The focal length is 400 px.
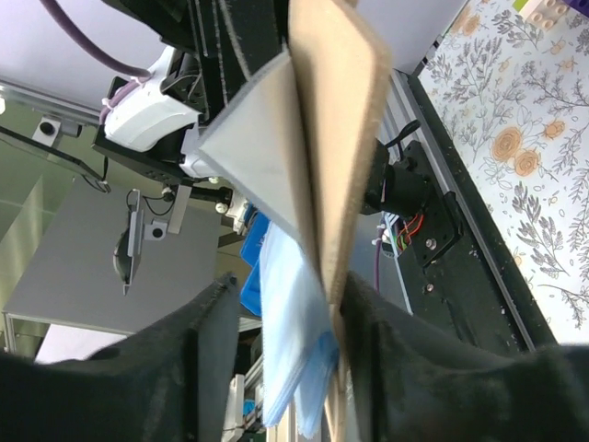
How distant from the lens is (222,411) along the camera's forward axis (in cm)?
9.8

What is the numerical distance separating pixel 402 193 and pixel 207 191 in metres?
1.113

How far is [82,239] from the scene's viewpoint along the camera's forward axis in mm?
2431

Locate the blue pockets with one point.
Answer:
(290, 313)

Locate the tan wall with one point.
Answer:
(345, 120)

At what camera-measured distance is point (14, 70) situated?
71.1 centimetres

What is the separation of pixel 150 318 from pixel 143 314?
0.048 metres

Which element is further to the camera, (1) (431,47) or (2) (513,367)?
(1) (431,47)

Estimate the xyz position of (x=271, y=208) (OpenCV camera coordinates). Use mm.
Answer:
(-6, -3, 101)

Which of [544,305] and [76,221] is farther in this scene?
[76,221]

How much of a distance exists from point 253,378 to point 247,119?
98.4cm

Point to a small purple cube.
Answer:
(584,5)

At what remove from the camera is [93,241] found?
2.450 meters

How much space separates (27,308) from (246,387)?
1.645m

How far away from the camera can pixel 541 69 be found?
0.423 meters

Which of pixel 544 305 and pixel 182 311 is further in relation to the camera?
pixel 544 305

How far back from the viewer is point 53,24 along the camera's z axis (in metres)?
0.650

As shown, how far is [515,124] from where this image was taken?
437 mm

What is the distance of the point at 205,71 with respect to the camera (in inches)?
7.55

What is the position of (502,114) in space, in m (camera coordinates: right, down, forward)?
(0.240, -0.122, 0.459)
